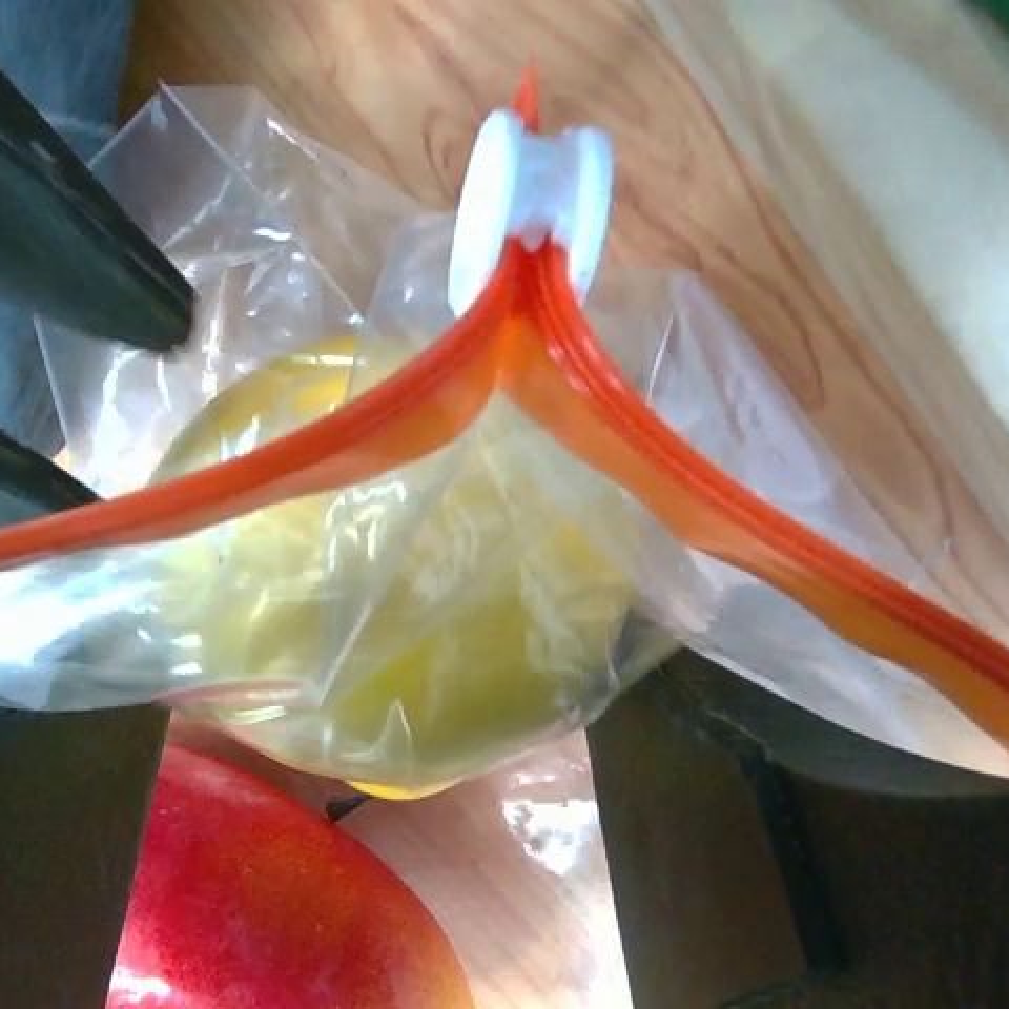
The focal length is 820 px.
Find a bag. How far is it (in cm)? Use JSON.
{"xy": [431, 516], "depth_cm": 9.4}
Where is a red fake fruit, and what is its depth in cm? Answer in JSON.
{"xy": [263, 909], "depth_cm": 15.3}
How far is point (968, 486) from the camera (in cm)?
13.3
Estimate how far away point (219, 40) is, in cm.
14.7
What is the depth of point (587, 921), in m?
0.182
